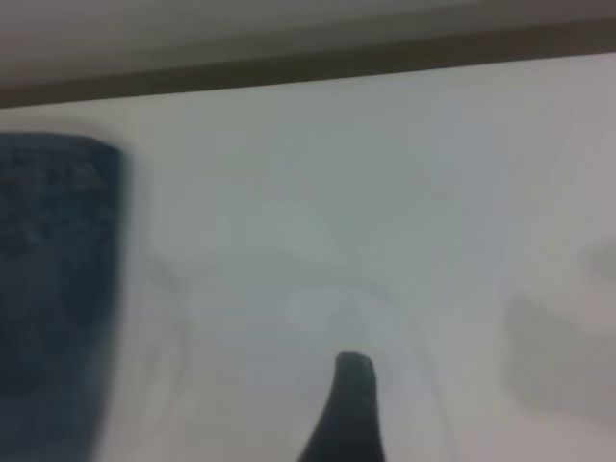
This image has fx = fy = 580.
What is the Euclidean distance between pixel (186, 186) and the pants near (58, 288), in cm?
13.2 centimeters.
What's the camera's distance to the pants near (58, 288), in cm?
47.6 centimeters.
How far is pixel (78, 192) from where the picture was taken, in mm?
487 millimeters.
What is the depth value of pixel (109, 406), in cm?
46.2 centimeters.
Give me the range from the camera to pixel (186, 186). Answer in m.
0.478 meters.
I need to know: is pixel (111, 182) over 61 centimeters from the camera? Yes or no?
No.
